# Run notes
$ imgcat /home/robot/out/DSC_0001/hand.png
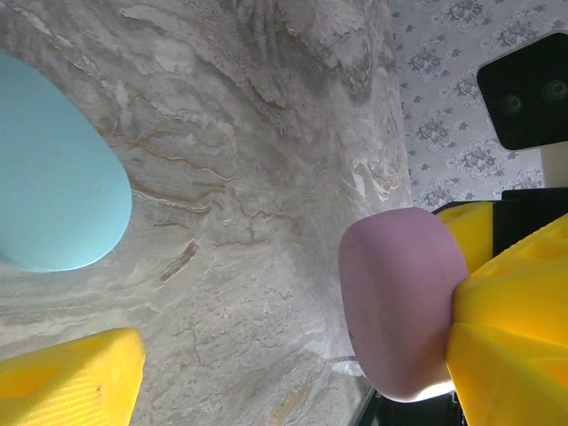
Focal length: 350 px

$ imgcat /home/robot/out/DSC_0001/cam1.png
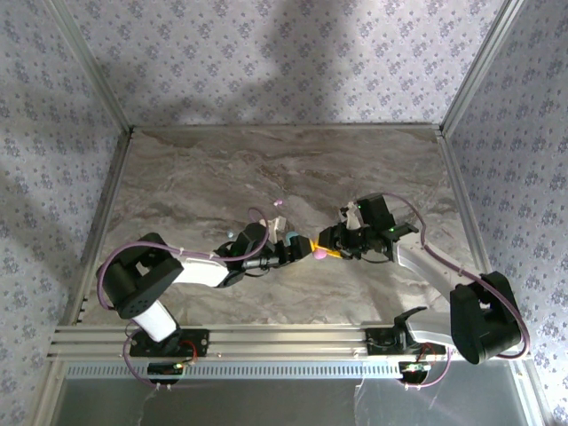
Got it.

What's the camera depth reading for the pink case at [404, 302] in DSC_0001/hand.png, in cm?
9.2 cm.
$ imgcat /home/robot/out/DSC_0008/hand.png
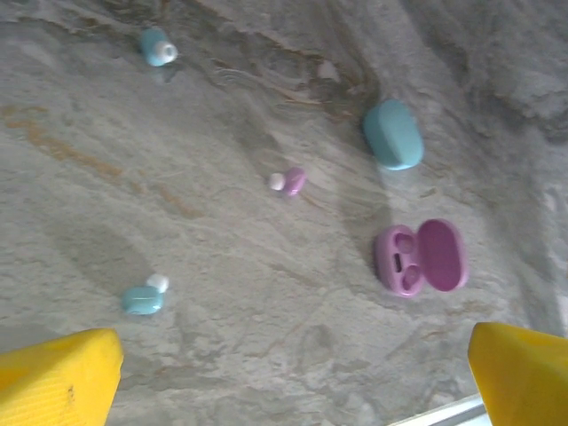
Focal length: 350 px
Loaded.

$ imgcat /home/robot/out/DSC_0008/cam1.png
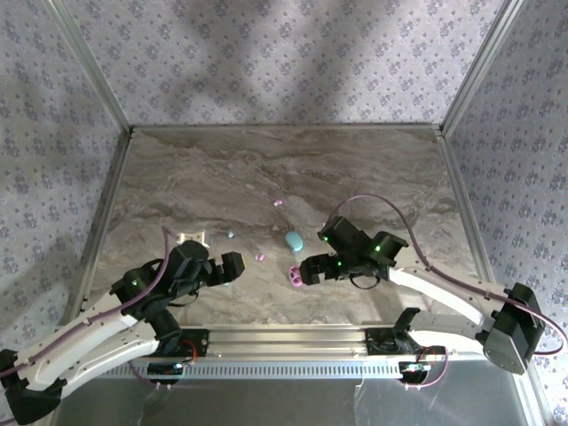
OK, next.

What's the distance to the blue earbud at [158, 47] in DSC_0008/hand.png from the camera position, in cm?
20.5 cm.
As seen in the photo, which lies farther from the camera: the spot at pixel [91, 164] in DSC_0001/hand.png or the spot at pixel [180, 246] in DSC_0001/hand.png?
The spot at pixel [180, 246] in DSC_0001/hand.png.
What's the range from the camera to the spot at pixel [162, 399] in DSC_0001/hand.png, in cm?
14.0 cm.
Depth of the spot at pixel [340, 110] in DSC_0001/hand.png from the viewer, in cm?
32.3 cm.
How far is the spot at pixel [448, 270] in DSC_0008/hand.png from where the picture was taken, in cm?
27.5 cm.
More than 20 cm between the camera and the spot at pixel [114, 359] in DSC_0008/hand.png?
No.
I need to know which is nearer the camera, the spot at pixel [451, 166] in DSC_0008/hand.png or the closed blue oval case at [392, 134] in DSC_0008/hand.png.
The closed blue oval case at [392, 134] in DSC_0008/hand.png.
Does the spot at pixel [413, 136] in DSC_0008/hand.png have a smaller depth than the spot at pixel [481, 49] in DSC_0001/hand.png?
Yes.
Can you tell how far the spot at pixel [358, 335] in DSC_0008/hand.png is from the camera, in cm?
27.5 cm.
